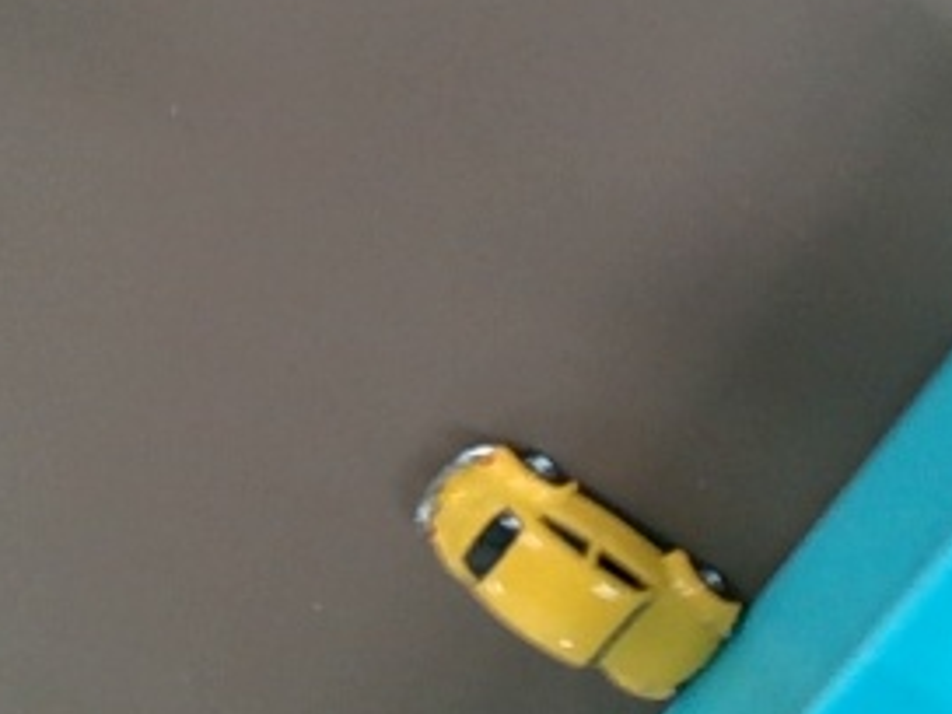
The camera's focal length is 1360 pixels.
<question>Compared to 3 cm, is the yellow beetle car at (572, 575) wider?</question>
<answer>yes</answer>
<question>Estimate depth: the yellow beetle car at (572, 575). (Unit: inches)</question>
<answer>17.1 in</answer>
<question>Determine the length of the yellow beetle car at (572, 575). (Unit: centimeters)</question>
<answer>11.1 cm</answer>
